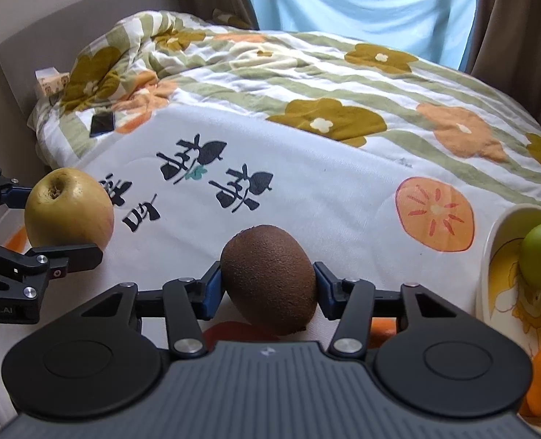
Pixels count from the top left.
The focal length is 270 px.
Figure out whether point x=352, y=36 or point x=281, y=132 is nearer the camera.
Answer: Point x=281, y=132
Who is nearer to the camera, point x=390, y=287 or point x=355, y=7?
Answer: Point x=390, y=287
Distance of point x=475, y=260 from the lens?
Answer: 174 mm
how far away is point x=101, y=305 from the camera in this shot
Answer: 74 mm
